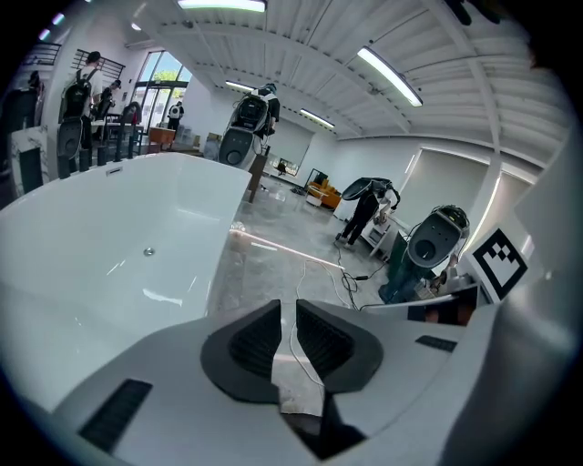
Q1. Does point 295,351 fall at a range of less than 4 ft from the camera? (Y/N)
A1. Y

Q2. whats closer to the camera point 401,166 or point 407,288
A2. point 407,288

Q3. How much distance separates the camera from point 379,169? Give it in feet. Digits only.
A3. 9.9

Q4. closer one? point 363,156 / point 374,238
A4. point 374,238

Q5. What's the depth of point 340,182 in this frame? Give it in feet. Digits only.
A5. 14.7

